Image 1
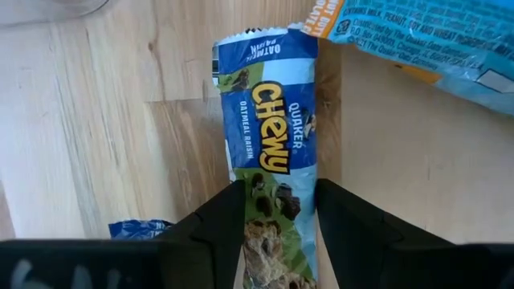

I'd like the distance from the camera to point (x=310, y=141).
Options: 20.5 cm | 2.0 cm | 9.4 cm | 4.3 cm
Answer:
9.4 cm
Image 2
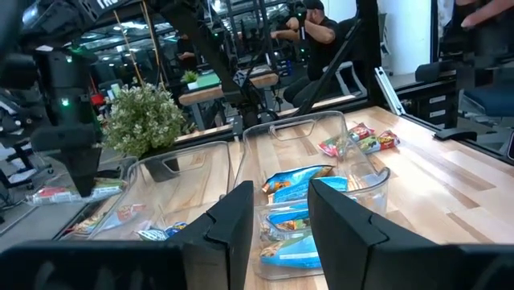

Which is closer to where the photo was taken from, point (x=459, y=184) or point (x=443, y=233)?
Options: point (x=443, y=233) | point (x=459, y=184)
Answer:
point (x=443, y=233)
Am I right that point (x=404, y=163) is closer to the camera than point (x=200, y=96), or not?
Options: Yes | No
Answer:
Yes
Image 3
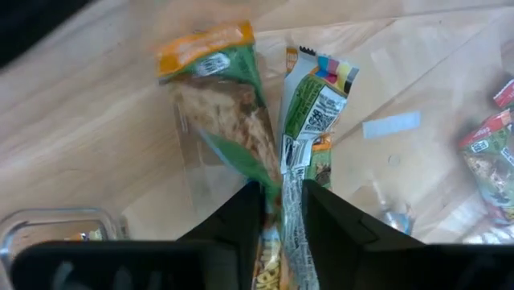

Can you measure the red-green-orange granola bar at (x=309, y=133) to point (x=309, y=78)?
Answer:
2.2 cm.
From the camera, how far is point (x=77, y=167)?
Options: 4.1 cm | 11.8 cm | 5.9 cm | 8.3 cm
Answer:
11.8 cm
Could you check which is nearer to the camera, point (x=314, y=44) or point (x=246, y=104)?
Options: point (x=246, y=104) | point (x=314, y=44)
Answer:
point (x=246, y=104)
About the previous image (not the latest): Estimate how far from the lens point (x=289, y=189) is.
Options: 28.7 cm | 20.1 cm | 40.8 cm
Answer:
40.8 cm
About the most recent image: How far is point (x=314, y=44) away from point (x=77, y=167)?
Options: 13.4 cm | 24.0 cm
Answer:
13.4 cm
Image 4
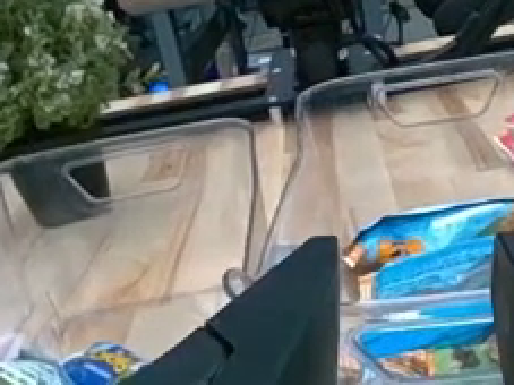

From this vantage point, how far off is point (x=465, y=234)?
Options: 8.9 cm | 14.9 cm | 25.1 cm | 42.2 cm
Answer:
42.2 cm
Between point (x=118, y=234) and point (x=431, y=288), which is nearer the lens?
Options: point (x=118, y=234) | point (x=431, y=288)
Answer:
point (x=431, y=288)
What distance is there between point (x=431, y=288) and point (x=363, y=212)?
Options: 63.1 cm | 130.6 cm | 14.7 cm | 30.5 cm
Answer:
14.7 cm
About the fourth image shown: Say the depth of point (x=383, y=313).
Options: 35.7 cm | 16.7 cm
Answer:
35.7 cm
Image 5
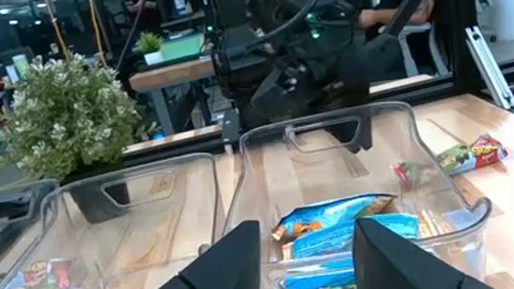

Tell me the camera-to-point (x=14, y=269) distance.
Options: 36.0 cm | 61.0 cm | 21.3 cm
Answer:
36.0 cm
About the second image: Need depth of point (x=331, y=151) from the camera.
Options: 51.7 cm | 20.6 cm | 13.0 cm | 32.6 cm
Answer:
51.7 cm
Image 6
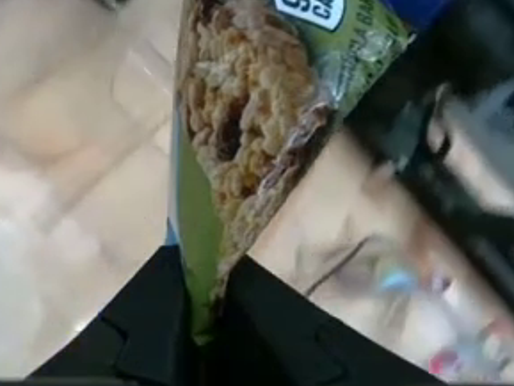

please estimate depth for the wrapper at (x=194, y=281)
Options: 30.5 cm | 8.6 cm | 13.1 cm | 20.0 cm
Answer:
8.6 cm
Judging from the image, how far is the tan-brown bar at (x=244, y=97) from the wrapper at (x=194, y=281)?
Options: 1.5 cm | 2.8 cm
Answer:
2.8 cm
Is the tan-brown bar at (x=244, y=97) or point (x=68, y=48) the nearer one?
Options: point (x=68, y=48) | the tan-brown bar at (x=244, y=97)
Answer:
the tan-brown bar at (x=244, y=97)
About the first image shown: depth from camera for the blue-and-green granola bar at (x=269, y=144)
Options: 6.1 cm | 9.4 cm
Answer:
9.4 cm
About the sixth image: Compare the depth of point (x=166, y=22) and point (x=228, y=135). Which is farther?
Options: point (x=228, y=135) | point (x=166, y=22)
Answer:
point (x=166, y=22)
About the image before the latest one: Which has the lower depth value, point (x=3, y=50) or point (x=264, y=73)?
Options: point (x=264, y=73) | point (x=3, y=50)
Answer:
point (x=264, y=73)
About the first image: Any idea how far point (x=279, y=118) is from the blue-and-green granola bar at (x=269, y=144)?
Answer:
1.0 cm.
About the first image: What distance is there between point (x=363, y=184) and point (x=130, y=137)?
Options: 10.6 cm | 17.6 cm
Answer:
10.6 cm
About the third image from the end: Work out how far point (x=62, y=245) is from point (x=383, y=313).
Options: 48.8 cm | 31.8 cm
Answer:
31.8 cm
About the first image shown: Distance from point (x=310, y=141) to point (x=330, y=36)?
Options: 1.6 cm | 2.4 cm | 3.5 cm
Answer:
3.5 cm
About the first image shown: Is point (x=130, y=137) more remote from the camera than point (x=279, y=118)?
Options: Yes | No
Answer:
Yes
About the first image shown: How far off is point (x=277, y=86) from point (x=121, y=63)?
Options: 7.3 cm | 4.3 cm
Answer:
7.3 cm
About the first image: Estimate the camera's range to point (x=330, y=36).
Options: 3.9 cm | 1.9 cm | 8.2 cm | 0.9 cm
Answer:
8.2 cm
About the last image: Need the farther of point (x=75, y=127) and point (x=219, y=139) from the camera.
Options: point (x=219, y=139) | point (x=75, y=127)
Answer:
point (x=75, y=127)
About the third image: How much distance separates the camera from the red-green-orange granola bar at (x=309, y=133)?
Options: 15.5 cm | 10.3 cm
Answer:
10.3 cm
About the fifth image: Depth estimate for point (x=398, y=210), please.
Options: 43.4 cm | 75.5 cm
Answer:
43.4 cm
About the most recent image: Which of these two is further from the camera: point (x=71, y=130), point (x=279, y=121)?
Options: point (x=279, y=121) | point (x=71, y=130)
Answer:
point (x=71, y=130)
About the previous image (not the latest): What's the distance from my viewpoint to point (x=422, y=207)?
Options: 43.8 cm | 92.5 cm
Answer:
43.8 cm
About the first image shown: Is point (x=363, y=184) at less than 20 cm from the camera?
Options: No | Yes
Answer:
Yes
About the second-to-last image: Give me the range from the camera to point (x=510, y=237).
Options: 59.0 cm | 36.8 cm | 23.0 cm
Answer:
36.8 cm
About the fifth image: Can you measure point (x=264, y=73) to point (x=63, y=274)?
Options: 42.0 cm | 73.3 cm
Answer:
42.0 cm
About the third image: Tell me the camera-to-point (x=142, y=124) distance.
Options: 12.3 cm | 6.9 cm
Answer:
12.3 cm
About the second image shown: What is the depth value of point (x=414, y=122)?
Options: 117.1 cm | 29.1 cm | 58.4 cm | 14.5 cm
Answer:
58.4 cm
